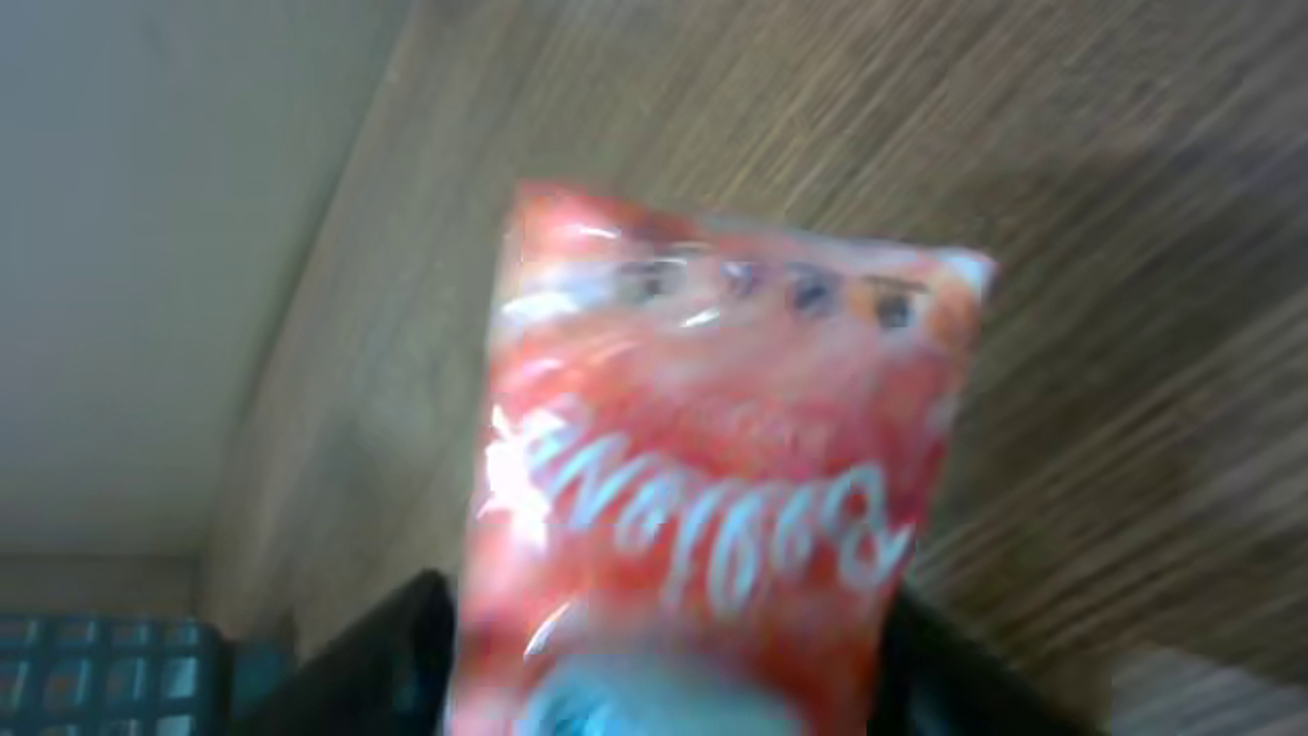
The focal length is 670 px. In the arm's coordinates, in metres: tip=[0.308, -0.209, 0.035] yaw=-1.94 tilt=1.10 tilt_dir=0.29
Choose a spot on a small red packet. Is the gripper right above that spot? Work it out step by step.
Small red packet: at (728, 358)
Going straight down, the gripper lands at: (648, 603)
Gap right in the image ≈ 0.029 m
Gap up in the image ≈ 0.027 m
Image right, in the arm's axes = (cos(yaw), sin(yaw)) = (cos(-1.94), sin(-1.94)) = (-0.361, -0.933)
Image up, in the arm's axes = (-sin(yaw), cos(yaw)) = (0.933, -0.361)
Move = gap right * image right + gap up * image up = 0.029 * (-0.361, -0.933) + 0.027 * (0.933, -0.361) = (0.015, -0.037) m
Target = tip + move = (0.308, -0.209) + (0.015, -0.037) = (0.323, -0.246) m
Length of the move = sqrt(0.015^2 + (-0.037)^2) = 0.040 m
Lined up (within 0.02 m)? 0.040 >= 0.02, so no
